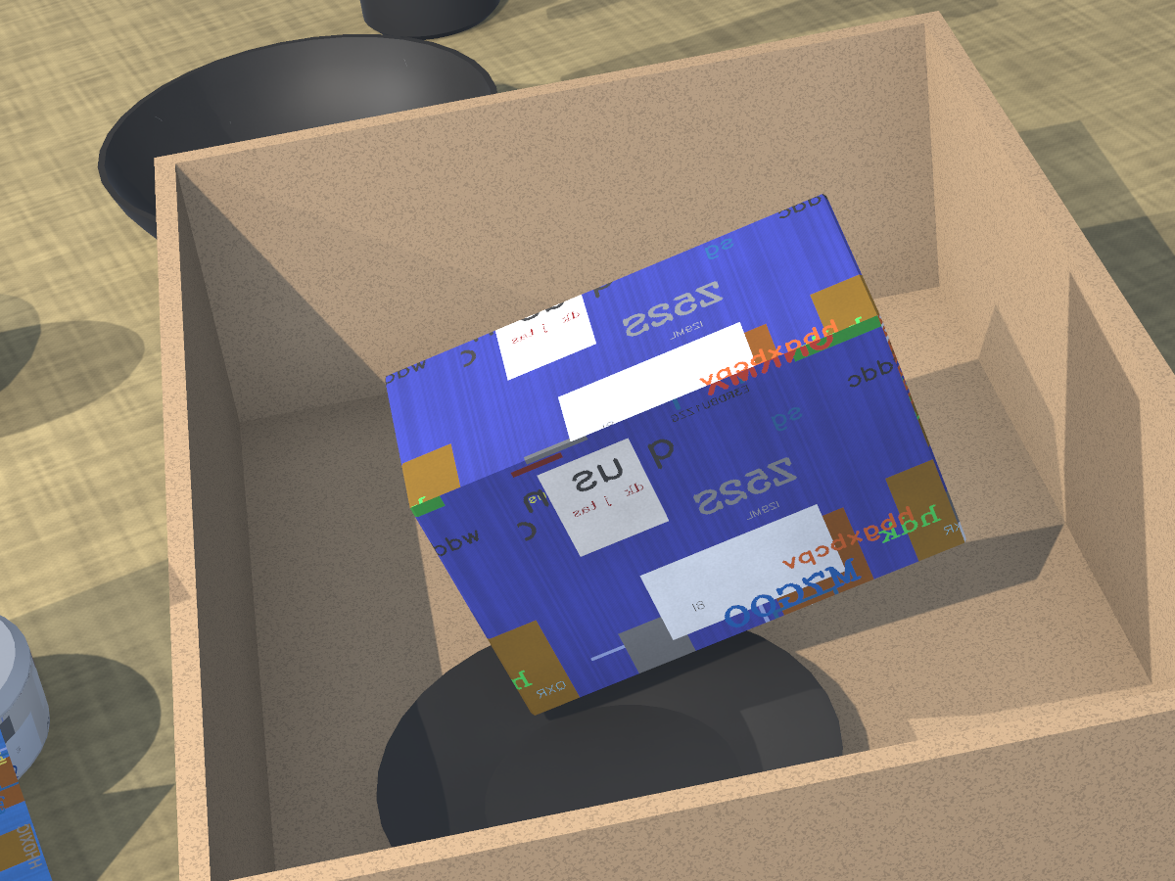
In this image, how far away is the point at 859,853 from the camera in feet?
2.130

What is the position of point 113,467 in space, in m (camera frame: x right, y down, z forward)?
(-0.186, 0.011, 1.004)

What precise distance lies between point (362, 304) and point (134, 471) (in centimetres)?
11.1

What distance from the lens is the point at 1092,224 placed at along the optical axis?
105.9 cm

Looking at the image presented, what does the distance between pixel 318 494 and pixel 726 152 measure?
20.3cm

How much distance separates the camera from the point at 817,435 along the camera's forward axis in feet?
2.536

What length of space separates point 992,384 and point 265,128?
1.273 ft

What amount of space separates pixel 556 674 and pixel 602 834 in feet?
0.614

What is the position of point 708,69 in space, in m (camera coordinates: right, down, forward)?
(0.045, -0.139, 0.960)

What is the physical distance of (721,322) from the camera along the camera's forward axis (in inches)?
30.34

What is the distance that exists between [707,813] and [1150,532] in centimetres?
22.0

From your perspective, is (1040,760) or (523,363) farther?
(523,363)

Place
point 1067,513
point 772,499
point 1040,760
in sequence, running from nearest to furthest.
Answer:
point 1040,760, point 772,499, point 1067,513

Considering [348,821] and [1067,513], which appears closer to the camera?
[348,821]

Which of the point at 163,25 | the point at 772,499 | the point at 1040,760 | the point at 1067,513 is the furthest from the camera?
the point at 163,25

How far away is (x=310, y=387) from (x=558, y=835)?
0.411 m

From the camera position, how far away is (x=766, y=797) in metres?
0.634

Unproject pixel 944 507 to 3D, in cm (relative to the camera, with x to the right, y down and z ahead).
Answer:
(11.2, 2.1, 80.1)

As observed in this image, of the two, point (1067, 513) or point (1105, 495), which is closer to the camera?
point (1105, 495)

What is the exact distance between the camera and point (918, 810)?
64.4 cm

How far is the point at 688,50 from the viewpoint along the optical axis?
1235 mm

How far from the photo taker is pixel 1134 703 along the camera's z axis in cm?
64.2

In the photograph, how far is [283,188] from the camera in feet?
3.148
